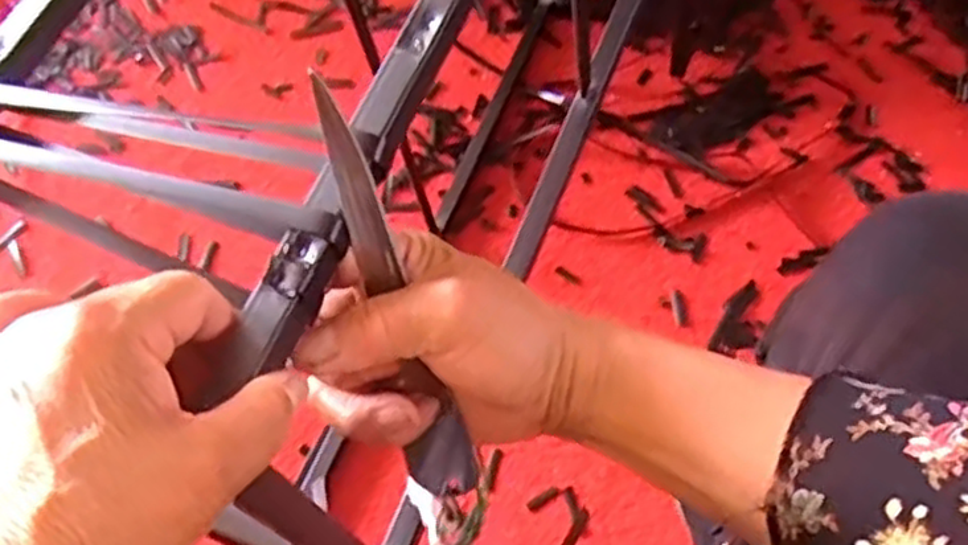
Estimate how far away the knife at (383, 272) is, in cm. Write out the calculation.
Edges: (311, 69), (452, 494)
True span across the line of sight ≈ 15.6 cm
Span in the image = √((452 - 311)² + (494 - 69)²) = 448 px
Focal length ≈ 870 px
Distance from the camera = focal length × true span / span in the image = 870 × 15.6 / 448 = 30.3 cm
